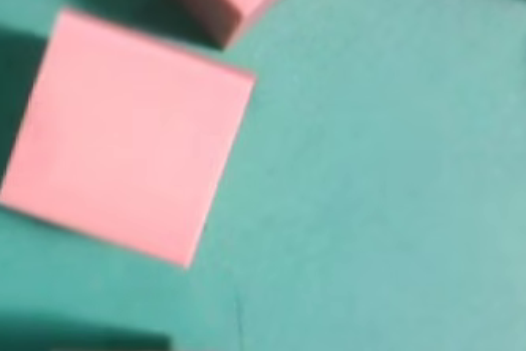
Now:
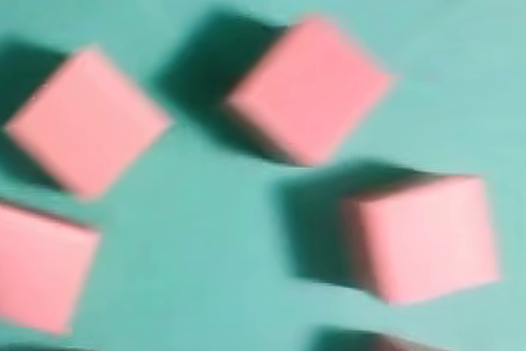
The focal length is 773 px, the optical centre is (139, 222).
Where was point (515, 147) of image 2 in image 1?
out of view
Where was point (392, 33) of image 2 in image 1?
out of view
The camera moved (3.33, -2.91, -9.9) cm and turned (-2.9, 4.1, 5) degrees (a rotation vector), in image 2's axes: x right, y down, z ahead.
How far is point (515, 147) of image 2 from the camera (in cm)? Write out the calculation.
Same point in image 1: out of view, so can't triangulate
Depth: about 25.0 cm
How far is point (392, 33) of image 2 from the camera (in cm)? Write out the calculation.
Same point in image 1: out of view, so can't triangulate
Depth: about 24.3 cm
